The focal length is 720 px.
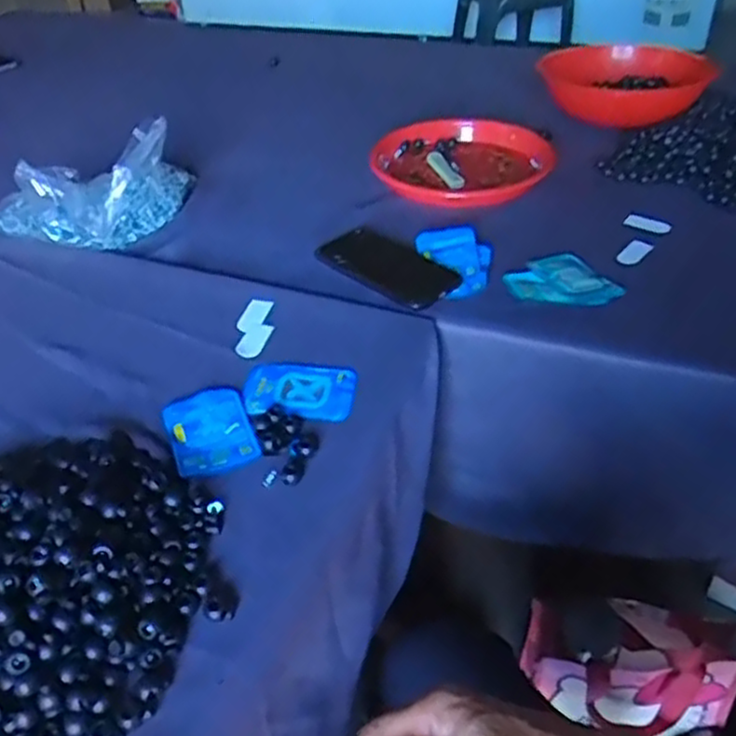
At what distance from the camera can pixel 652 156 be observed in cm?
94.0

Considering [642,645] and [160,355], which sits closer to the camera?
[160,355]

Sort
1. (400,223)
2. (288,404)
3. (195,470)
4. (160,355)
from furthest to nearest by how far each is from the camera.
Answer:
(400,223) → (160,355) → (288,404) → (195,470)

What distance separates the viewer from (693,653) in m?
0.766

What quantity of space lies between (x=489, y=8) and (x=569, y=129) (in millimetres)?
1582

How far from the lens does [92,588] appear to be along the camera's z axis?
1.478 feet

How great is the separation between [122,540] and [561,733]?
0.302m

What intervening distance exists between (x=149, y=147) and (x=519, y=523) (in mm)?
620

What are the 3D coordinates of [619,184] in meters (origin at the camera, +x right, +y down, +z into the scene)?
(0.331, -0.241, 0.954)

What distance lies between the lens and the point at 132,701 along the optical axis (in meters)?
0.419

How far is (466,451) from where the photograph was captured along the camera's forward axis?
31.28 inches

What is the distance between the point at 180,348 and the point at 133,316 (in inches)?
3.00

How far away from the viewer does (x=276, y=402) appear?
0.619m

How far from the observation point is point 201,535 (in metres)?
0.513

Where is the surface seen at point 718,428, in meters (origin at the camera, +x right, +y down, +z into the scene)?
(0.313, 0.054, 0.647)

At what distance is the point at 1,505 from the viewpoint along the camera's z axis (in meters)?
0.502

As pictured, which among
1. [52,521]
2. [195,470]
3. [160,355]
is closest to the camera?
[52,521]

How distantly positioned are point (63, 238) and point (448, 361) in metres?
0.455

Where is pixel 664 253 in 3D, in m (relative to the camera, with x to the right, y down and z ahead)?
(0.417, -0.160, 1.018)

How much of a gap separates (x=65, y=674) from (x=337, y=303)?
414 millimetres

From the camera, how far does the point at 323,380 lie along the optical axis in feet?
2.113

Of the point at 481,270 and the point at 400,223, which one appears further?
the point at 400,223

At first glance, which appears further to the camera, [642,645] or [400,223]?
[400,223]
